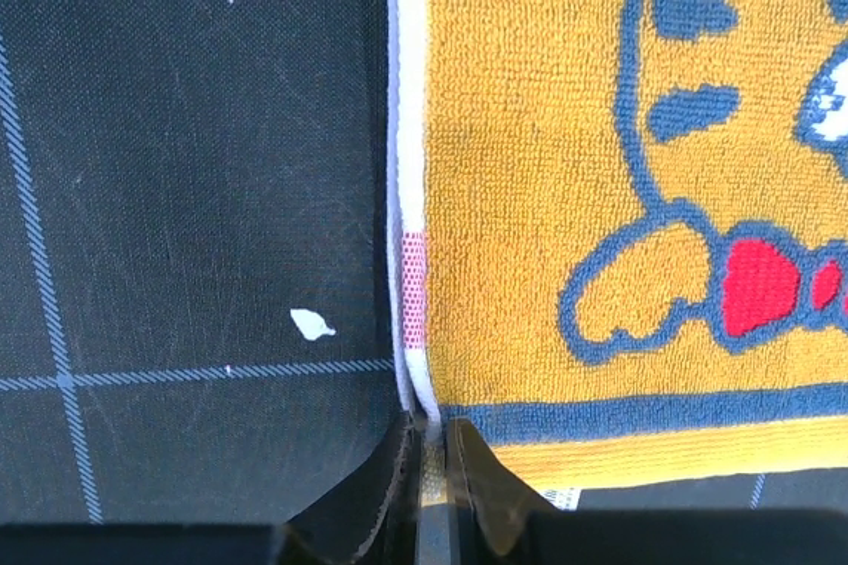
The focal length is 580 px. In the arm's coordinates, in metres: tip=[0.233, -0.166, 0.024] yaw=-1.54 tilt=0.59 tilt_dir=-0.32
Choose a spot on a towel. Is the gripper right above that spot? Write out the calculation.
Towel: at (657, 196)
Going straight down, the gripper lands at: (426, 416)
Error right in the picture ≈ 0.060 m
Error up in the picture ≈ 0.057 m
Picture right, in the arm's axes = (cos(yaw), sin(yaw)) = (cos(-1.54), sin(-1.54)) = (0.031, -1.000)
Picture up, in the arm's axes = (-sin(yaw), cos(yaw)) = (1.000, 0.031)
Move = error right × picture right + error up × picture up = 0.060 × (0.031, -1.000) + 0.057 × (1.000, 0.031) = (0.059, -0.058) m
Goal = tip + move = (0.233, -0.166) + (0.059, -0.058) = (0.292, -0.224) m
Distance to move = √(0.059² + (-0.058)²) = 0.083 m
Lined up (within 0.02 m)? 0.083 ≥ 0.02, so no
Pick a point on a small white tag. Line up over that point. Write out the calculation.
Small white tag: at (312, 325)
Going straight down, the gripper lands at: (426, 416)
Error right in the picture ≈ -0.028 m
Error up in the picture ≈ 0.026 m
Picture right, in the arm's axes = (cos(yaw), sin(yaw)) = (cos(-1.54), sin(-1.54)) = (0.031, -1.000)
Picture up, in the arm's axes = (-sin(yaw), cos(yaw)) = (1.000, 0.031)
Move = error right × picture right + error up × picture up = -0.028 × (0.031, -1.000) + 0.026 × (1.000, 0.031) = (0.025, 0.029) m
Goal = tip + move = (0.233, -0.166) + (0.025, 0.029) = (0.258, -0.137) m
Distance to move = √(0.025² + 0.029²) = 0.038 m
Lined up before moving (within 0.02 m)? 0.038 ≥ 0.02, so no
